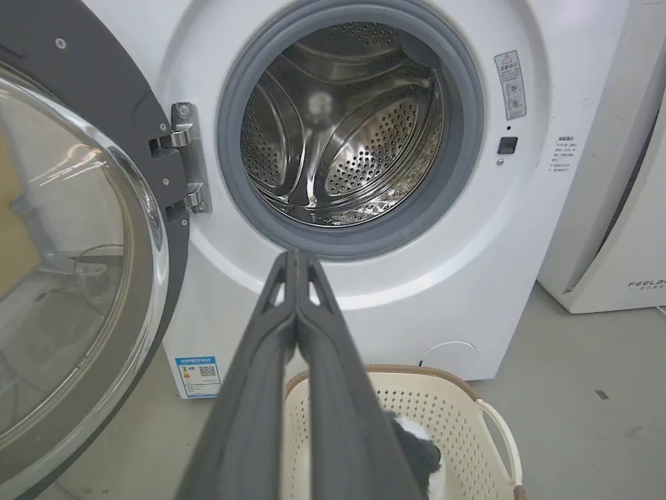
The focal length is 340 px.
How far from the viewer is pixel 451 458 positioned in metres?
0.547

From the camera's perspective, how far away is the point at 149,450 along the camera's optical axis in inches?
22.44

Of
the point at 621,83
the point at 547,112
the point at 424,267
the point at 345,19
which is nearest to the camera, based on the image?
the point at 345,19

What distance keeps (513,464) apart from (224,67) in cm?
57.7

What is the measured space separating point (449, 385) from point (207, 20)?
58.7cm

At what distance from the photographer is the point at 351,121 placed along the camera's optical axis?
77.5cm

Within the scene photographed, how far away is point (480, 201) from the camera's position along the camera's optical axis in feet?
1.635

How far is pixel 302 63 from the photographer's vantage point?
2.238 ft

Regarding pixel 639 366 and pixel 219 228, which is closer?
pixel 219 228

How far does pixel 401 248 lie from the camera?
0.524 metres

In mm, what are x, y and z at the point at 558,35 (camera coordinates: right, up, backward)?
(249, 238, -377)

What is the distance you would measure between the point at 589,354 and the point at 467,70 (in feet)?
2.369

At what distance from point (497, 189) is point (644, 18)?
48.9 cm

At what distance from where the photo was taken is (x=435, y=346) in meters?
0.615

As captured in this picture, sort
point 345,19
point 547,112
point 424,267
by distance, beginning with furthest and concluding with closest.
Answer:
point 424,267 → point 547,112 → point 345,19

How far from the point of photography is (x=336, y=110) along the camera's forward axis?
762 millimetres

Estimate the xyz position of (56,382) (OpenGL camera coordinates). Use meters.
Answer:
(-0.260, -0.126, -0.295)

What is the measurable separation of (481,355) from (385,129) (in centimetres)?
51.2

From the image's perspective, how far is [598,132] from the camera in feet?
2.447

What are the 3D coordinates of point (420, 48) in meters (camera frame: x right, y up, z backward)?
(0.102, 0.236, -0.398)

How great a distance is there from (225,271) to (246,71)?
0.268 m

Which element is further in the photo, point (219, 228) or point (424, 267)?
point (424, 267)
